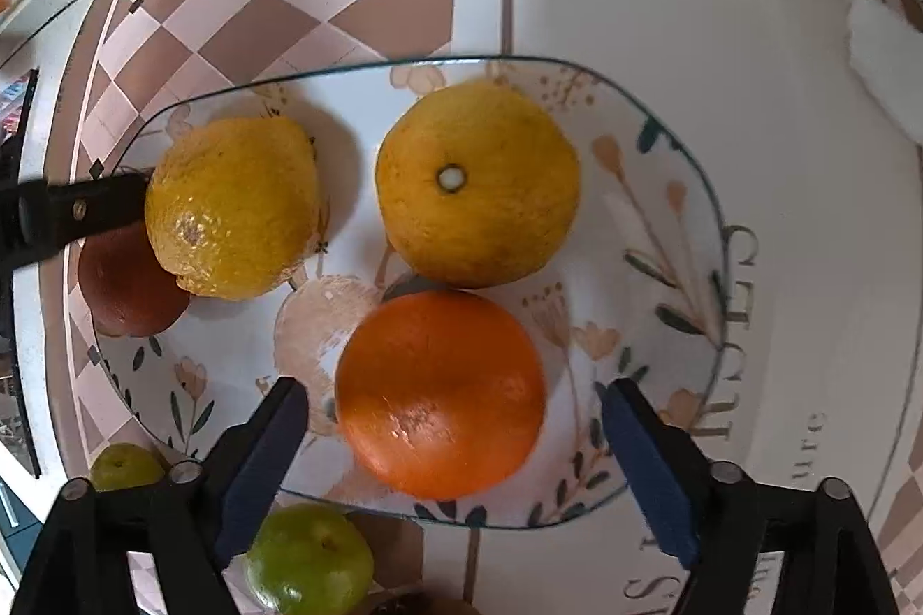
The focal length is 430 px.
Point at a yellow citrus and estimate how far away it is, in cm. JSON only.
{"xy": [478, 184], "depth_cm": 9.4}
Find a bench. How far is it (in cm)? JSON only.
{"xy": [701, 3], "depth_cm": 13.6}
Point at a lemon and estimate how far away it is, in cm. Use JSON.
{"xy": [233, 209], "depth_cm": 10.8}
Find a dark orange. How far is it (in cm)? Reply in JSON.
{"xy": [132, 286], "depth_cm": 12.8}
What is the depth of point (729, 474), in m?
0.066
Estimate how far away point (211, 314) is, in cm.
17.1
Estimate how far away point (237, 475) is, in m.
0.071
